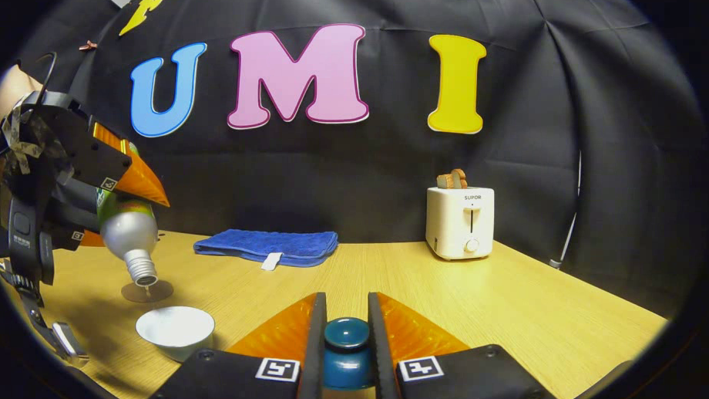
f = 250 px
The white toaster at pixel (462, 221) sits 478 mm from the camera.
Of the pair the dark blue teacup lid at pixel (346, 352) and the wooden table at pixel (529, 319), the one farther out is the wooden table.
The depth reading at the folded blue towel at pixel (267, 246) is 594 mm.
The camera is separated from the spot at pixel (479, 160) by 627 mm.
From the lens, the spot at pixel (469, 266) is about 458 mm away.
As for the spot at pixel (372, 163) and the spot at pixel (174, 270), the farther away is the spot at pixel (372, 163).
